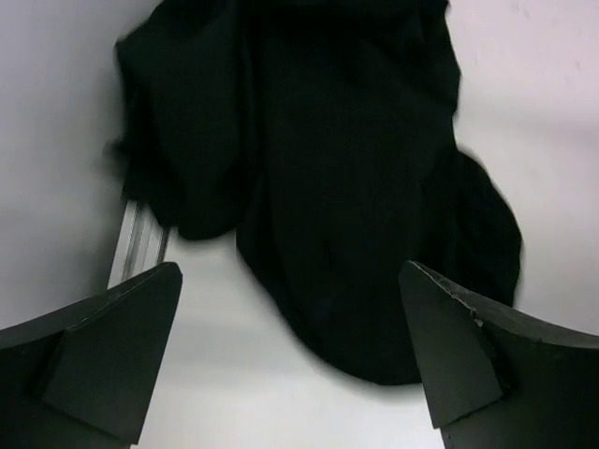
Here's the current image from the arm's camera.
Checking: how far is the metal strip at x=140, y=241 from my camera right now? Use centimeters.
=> 28.7 cm.
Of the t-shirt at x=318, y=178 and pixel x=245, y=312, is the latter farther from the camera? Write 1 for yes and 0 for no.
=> 1
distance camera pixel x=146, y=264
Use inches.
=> 11.0 in.
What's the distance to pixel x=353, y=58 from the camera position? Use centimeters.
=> 23.8 cm.
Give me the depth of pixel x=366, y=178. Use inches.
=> 8.3 in.
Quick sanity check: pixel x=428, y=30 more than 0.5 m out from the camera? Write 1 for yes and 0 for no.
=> 0
